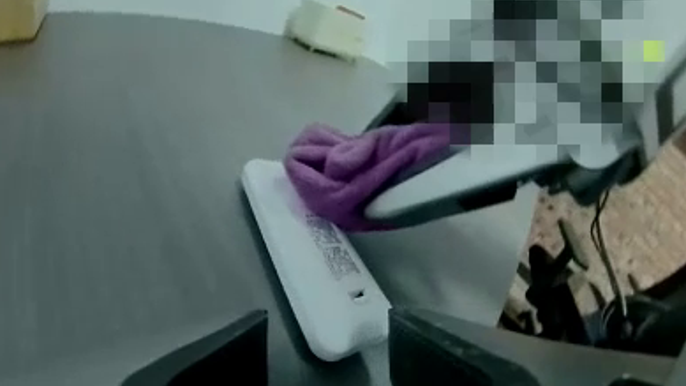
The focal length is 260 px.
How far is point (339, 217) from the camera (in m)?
0.138
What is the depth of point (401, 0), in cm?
92.3
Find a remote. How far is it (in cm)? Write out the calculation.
Pixel: (311, 256)
Edge pixels: (275, 272), (346, 236)
Size in pixels = sqrt((346 - 275)^2 + (272 - 236)^2) = 80 px
True size: about 4.1 cm
Depth = focal length * true size / size in pixels = 260 * 4.1 / 80 = 13.3 cm
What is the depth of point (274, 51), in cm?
52.8
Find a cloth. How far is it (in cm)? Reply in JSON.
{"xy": [357, 166], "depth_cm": 12.7}
